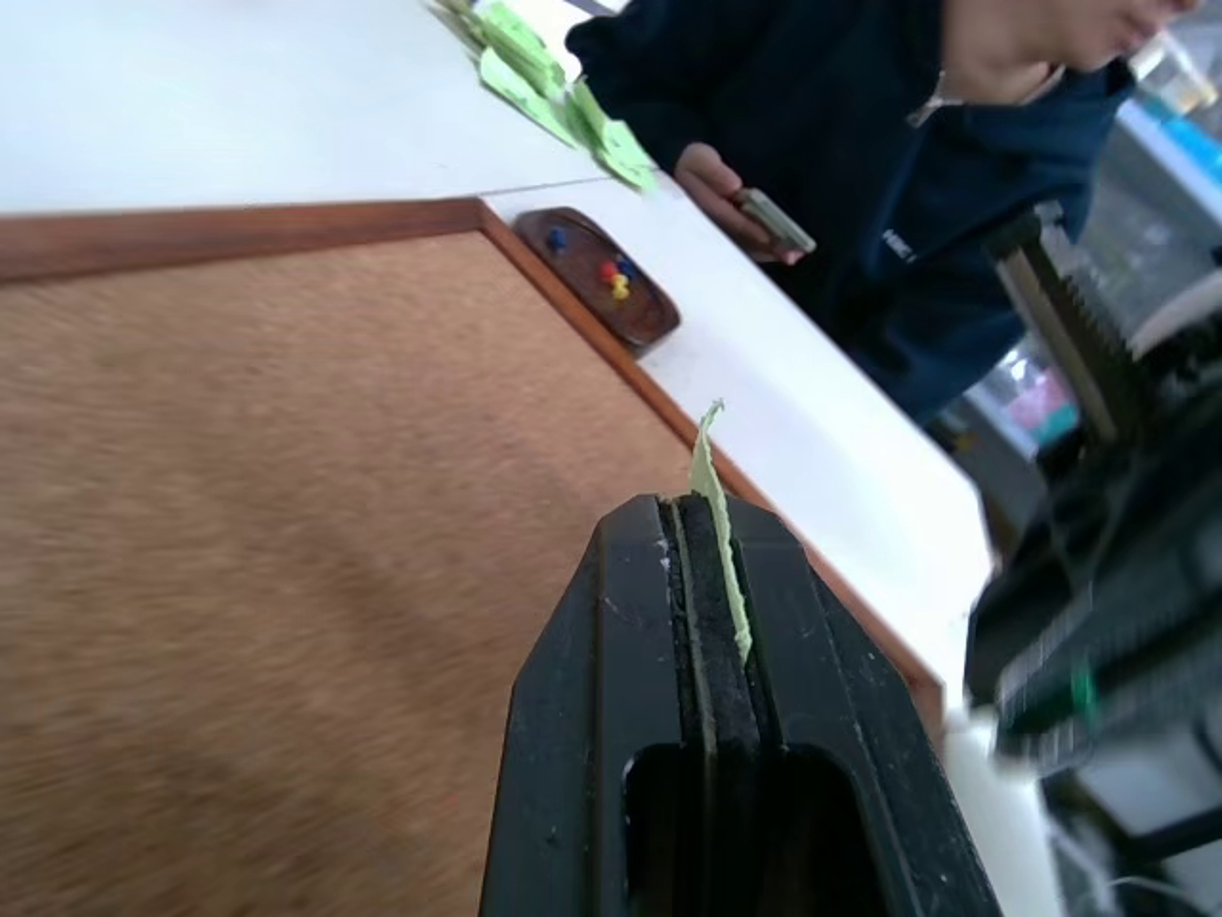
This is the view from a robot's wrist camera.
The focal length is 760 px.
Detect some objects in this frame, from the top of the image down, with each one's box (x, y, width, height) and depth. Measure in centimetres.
1. green sticky note: [477, 2, 88, 97]; 53.8 cm
2. green sticky note: [479, 48, 100, 99]; 52.2 cm
3. cork board: [0, 203, 689, 712]; 16.6 cm
4. brown wooden tray: [514, 208, 166, 147]; 39.0 cm
5. green sticky note: [689, 401, 63, 264]; 9.7 cm

